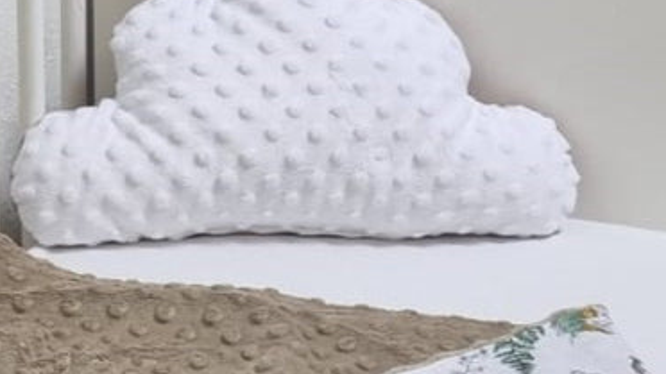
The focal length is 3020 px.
Could you estimate how far the cloud-shaped pillow at <287, 115> is from the camera (metres)?
Answer:
Approx. 2.08 meters
